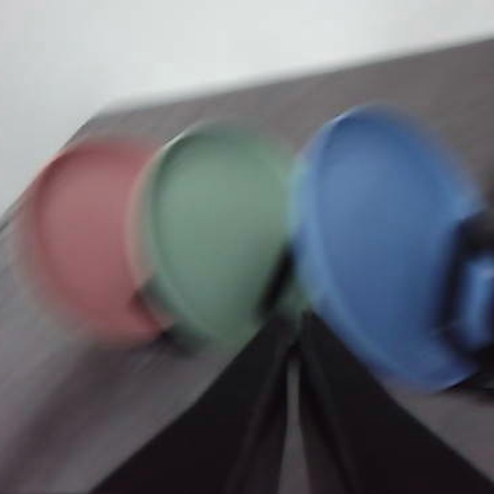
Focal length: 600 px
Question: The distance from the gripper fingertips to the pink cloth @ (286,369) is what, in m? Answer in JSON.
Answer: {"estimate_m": null}

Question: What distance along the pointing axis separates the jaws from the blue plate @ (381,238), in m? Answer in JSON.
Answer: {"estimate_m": 0.294}

